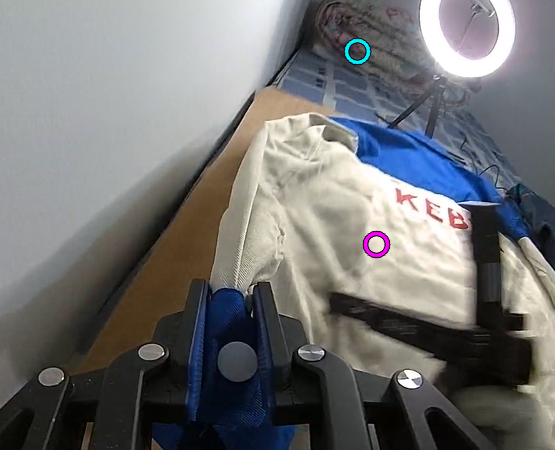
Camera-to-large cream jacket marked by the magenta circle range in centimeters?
~37.6 cm
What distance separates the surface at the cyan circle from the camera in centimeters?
~107.0 cm
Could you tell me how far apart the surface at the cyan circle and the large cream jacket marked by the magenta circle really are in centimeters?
~97.9 cm
